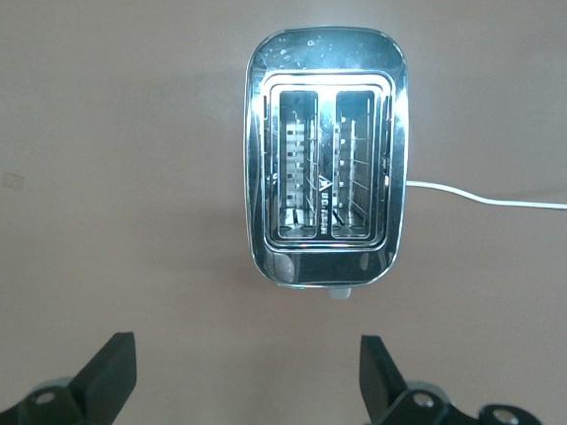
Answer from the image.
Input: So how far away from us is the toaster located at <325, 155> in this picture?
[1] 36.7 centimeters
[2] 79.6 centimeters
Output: 1
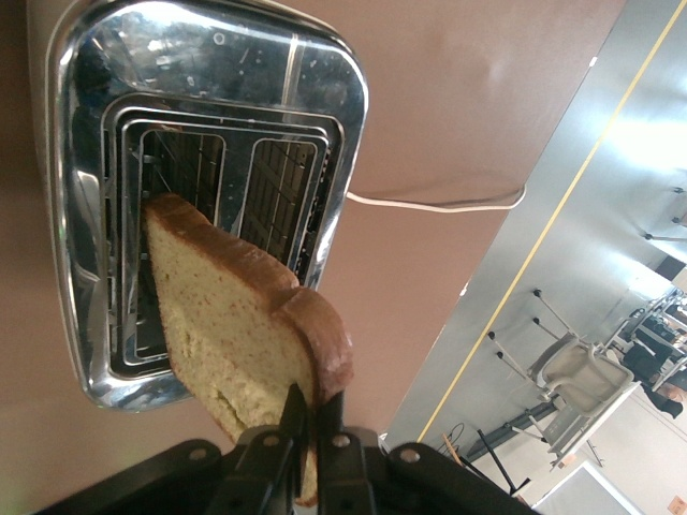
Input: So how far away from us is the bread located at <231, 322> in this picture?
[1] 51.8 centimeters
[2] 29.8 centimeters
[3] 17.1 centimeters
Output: 3
